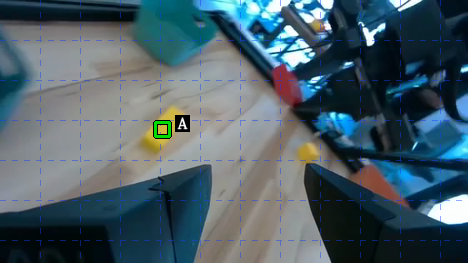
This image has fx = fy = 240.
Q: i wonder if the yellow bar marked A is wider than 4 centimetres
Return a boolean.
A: false
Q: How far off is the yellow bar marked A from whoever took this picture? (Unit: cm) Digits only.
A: 29.2
